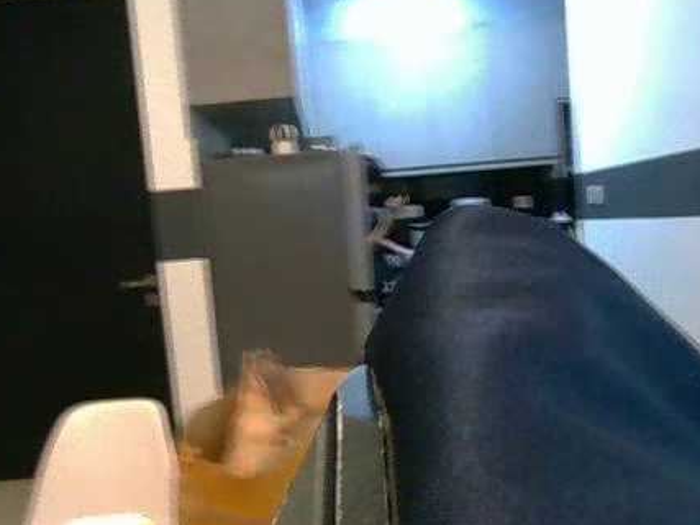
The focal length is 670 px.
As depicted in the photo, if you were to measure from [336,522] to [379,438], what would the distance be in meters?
0.015

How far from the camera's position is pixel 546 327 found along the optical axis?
9.5 centimetres

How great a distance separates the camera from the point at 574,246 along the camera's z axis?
0.436ft

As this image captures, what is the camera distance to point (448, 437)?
73mm

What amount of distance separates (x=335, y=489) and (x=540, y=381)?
28 mm

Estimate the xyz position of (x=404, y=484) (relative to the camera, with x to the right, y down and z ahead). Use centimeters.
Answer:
(0.6, 2.5, 7.4)

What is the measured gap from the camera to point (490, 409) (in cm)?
7.5

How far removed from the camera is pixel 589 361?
0.089 m

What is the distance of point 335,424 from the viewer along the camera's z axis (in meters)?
0.088

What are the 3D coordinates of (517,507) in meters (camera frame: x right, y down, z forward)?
(0.018, 0.026, 0.069)

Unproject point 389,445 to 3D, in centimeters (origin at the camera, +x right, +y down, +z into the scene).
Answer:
(0.5, 2.3, 8.5)

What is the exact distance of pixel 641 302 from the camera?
11.6cm

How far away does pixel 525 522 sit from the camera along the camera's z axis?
6.8 centimetres

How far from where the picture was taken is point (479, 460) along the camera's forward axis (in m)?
0.071
